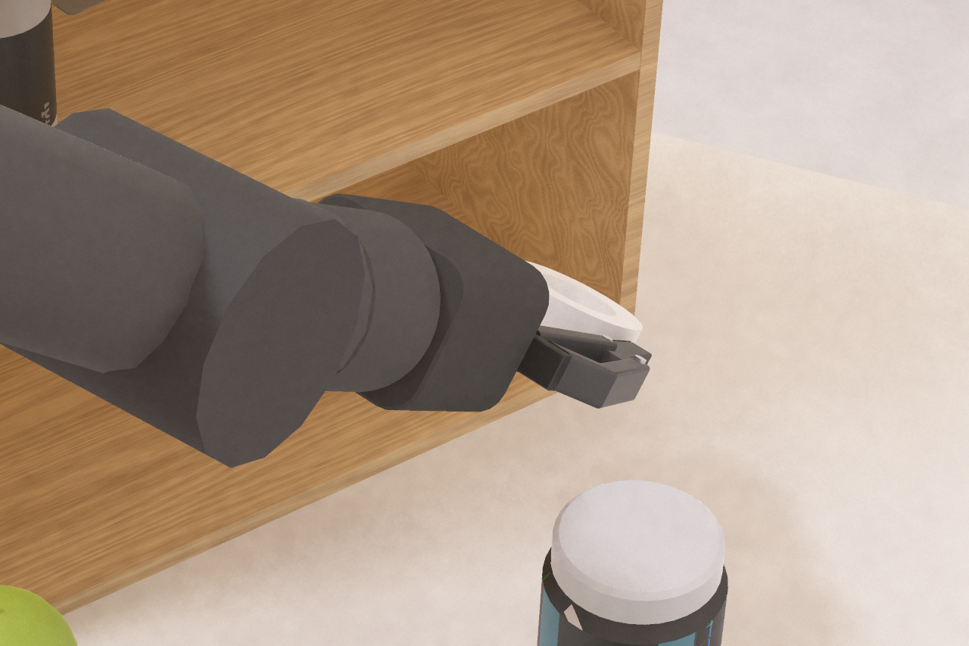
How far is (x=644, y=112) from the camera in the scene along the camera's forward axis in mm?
1325

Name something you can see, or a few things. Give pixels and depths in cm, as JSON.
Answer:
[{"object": "jar", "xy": [634, 570], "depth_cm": 112.0}]

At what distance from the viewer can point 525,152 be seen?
1405mm

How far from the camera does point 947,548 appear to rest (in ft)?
4.377

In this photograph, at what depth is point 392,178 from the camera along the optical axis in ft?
4.873

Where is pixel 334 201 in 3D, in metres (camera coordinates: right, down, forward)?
(-0.049, -0.040, 1.114)

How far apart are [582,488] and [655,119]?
1.636 metres

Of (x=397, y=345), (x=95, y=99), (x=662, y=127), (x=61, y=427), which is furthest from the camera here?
(x=662, y=127)

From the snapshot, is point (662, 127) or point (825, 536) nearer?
point (825, 536)

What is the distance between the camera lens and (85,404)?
4.479ft

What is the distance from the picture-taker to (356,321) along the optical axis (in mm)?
1015

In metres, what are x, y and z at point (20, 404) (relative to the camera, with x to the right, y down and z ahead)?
(-0.186, 0.033, 1.364)

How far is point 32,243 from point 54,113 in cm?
36.1

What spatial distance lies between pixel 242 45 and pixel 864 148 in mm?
1704

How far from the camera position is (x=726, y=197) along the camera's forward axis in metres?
1.499

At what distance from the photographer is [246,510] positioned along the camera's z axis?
132.2 centimetres

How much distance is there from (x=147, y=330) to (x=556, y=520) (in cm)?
23.6

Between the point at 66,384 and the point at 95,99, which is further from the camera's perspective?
the point at 66,384
